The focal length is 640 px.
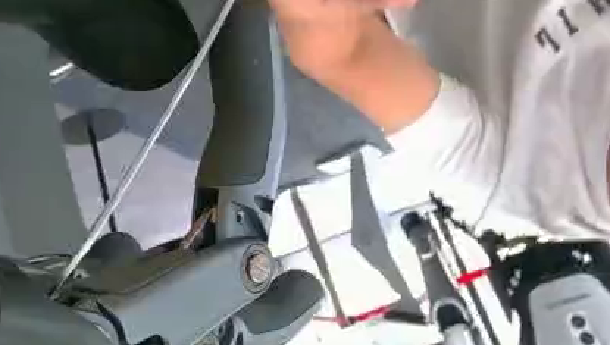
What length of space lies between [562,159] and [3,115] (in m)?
0.969

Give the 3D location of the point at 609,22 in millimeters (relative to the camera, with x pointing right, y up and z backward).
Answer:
(318, 162, -737)

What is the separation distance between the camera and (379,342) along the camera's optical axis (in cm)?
513.9

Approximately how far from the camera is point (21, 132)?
1.193 metres

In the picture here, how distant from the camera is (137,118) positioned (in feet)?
7.859

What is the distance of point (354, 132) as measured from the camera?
3.532 meters

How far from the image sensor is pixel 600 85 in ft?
2.361

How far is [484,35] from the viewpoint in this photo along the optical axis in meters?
0.769

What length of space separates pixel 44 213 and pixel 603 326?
1268 mm

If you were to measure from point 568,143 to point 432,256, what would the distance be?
1200mm

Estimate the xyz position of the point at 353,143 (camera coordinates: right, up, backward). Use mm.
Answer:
(255, 170, -3690)

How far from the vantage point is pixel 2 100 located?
3.874 ft

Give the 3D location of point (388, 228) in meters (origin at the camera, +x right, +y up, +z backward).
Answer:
(0.415, -0.285, -3.473)

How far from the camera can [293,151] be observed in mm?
3553

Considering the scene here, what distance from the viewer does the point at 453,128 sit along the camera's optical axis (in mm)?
708
